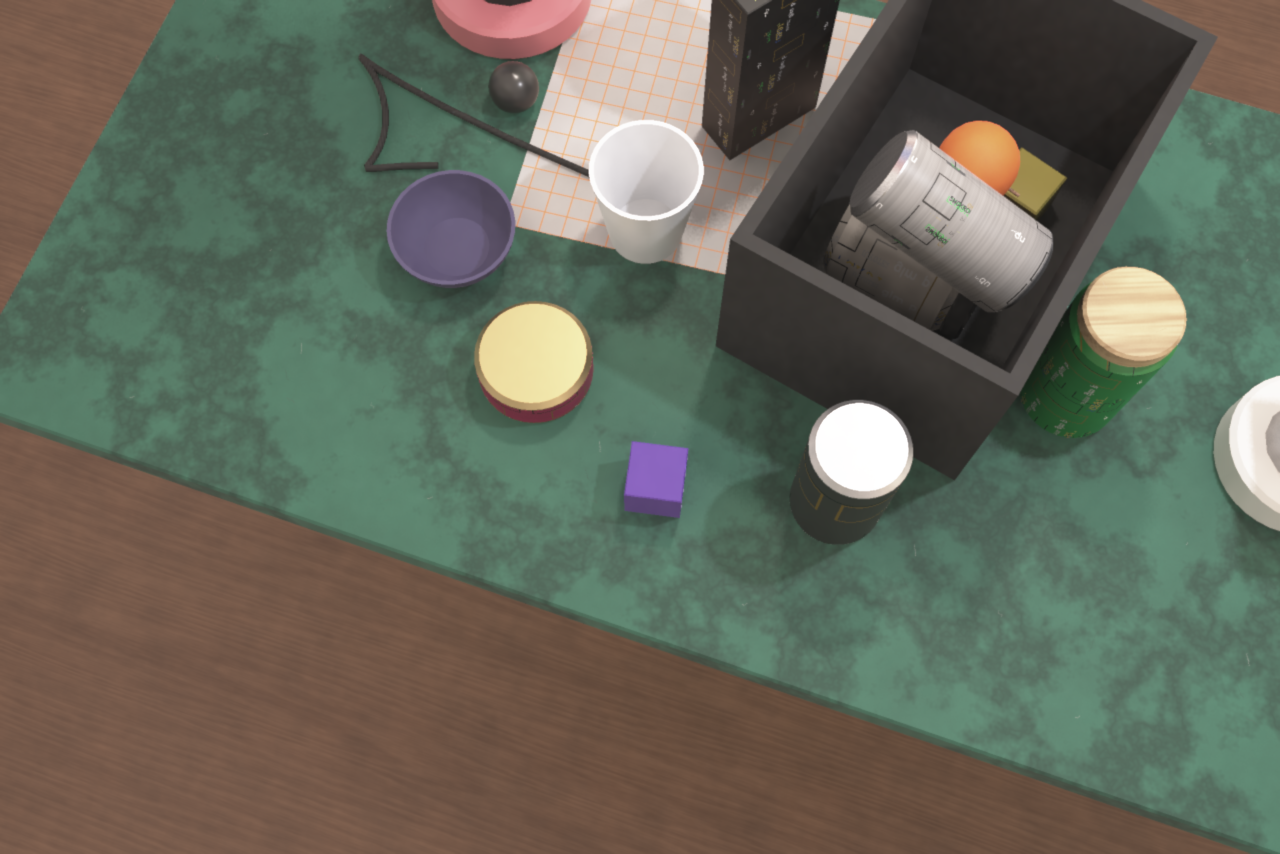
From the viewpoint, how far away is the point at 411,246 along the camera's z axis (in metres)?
1.007

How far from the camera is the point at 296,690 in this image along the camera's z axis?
165.4 cm

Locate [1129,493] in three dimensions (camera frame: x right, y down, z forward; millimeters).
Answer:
(351, 48, 953)

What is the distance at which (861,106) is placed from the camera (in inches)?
37.51

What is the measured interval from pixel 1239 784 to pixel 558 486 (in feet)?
1.650

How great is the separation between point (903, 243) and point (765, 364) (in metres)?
0.154

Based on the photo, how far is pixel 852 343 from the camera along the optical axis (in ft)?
2.821

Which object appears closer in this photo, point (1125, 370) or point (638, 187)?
point (1125, 370)

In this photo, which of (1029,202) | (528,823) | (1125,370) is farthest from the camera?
(528,823)

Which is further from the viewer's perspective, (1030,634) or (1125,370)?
(1030,634)

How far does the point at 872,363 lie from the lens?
0.868 m

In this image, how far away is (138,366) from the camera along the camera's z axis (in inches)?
38.82

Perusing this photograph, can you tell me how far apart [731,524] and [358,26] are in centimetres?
51.5

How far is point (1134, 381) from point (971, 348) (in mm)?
151

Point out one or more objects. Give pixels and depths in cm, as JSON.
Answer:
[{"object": "bowl", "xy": [451, 228], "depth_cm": 102.0}, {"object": "ball", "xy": [513, 87], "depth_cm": 102.5}]

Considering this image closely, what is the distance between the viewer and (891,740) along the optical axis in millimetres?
1634

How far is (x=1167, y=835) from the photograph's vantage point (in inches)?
62.85

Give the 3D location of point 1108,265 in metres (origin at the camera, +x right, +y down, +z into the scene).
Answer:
(0.358, -0.123, 1.014)
